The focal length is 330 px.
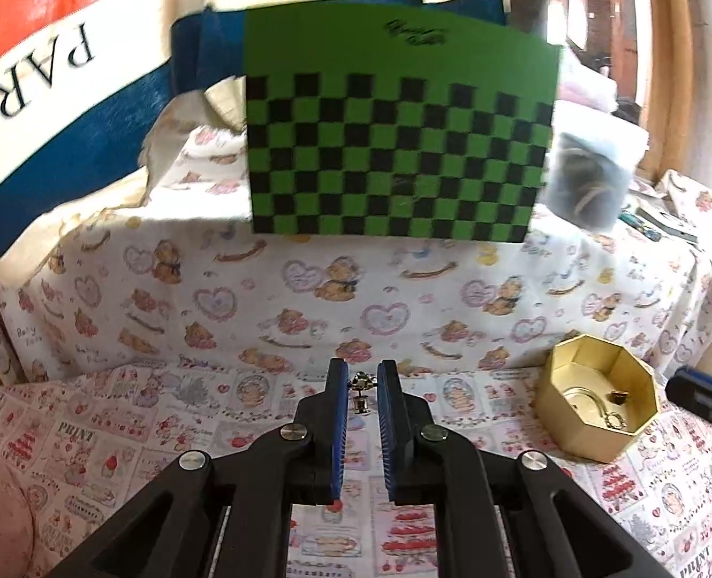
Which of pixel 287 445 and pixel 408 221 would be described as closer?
pixel 287 445

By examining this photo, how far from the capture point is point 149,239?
8.16 inches

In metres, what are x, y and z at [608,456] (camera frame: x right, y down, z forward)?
(0.205, 0.138, 0.183)

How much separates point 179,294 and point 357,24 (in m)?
0.22

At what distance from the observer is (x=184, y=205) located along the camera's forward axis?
0.22m

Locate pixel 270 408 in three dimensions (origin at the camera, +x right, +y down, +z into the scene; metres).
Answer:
(-0.068, 0.094, 0.242)

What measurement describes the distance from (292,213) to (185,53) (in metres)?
0.12

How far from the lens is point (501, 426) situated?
233 mm

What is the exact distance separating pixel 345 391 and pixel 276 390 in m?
0.18

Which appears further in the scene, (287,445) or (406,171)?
(406,171)

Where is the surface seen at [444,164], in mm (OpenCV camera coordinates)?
(48, -68, 165)

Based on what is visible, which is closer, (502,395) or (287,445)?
(287,445)

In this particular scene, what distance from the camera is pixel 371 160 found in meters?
0.16

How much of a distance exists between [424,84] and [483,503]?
0.556ft

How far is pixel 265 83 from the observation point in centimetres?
13.7

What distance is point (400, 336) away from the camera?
264 millimetres

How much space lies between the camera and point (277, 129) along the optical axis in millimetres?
152

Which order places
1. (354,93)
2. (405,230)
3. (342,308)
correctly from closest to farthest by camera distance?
(354,93) < (405,230) < (342,308)

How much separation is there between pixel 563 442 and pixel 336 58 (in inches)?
11.99

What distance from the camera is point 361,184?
0.562ft

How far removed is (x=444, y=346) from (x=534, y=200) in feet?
0.48

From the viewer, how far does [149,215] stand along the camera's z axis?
0.21m

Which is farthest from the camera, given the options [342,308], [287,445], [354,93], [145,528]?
[342,308]
